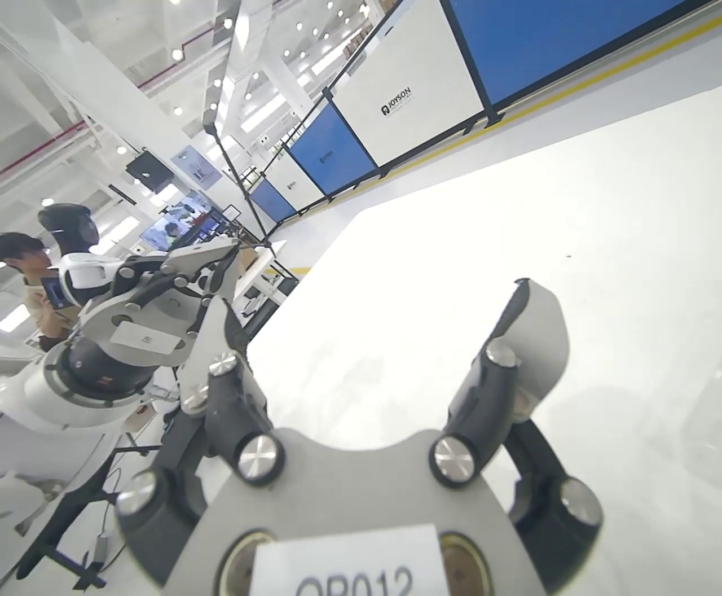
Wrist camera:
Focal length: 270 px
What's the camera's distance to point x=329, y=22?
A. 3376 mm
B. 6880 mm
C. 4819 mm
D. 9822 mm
C.
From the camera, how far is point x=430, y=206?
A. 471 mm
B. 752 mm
A.
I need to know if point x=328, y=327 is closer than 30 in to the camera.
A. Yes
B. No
A.
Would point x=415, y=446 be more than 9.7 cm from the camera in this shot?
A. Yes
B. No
B.
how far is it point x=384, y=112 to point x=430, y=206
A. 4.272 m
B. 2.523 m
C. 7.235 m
B.
